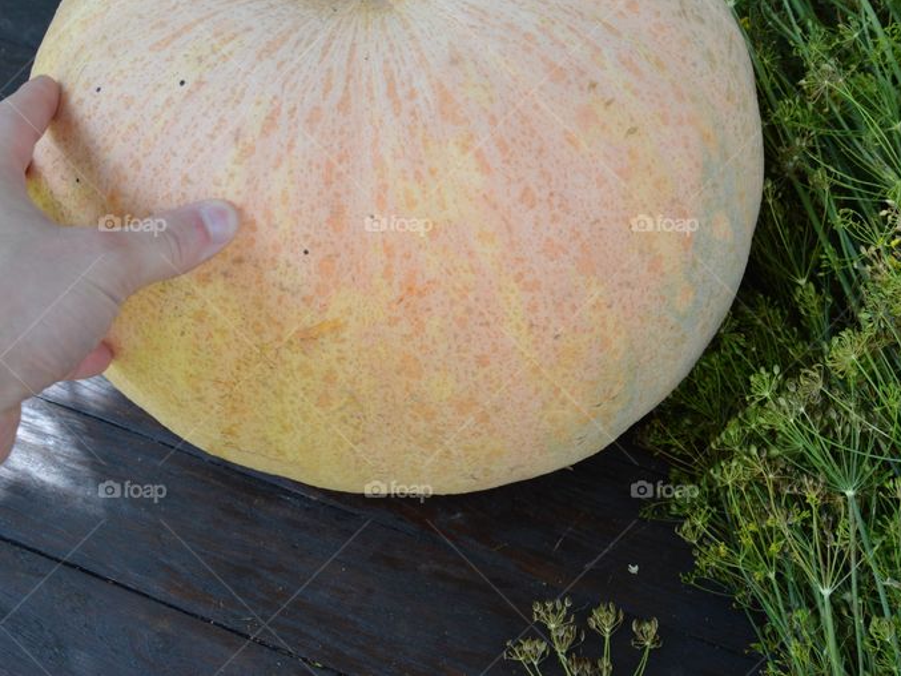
<question>How far does the pale orange pumpkin located at (409,160) lie from the point of view of this shot?
Options: 0.363 m | 0.167 m | 0.790 m | 1.717 m</question>
<answer>0.790 m</answer>
